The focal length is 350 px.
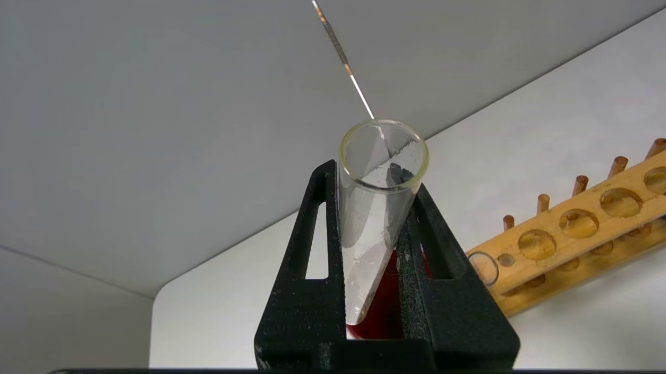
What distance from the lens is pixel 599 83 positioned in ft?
1.212

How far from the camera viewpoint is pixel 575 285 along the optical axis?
0.283 metres

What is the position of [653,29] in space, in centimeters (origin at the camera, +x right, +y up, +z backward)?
(35.2, 17.3, -37.6)

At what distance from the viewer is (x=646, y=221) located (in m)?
0.215

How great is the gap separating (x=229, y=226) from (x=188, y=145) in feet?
0.463

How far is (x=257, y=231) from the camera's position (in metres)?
0.473

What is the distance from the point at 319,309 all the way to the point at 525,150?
1.193 ft

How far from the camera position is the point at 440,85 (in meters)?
0.376

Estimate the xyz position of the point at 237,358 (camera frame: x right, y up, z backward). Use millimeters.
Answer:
(-106, -191, -383)

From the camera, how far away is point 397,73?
0.347 meters

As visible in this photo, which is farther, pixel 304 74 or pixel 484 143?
pixel 484 143

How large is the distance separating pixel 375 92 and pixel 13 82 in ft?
0.990

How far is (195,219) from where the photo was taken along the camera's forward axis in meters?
0.421

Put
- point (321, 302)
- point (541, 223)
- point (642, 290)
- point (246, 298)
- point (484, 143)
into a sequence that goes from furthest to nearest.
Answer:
point (246, 298), point (484, 143), point (642, 290), point (541, 223), point (321, 302)

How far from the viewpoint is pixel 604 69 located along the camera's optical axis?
37.5 cm

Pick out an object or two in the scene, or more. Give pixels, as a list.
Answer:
- empty clear test tube [376,208]

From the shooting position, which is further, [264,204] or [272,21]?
[264,204]

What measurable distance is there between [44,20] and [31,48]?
0.025m
